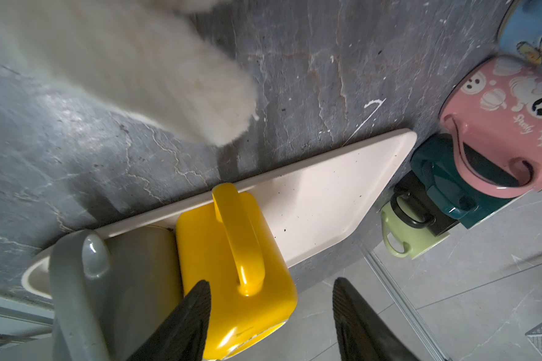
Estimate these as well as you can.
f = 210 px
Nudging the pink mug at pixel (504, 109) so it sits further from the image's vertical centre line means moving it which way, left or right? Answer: Right
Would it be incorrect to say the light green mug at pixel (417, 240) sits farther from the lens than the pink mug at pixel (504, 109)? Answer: No
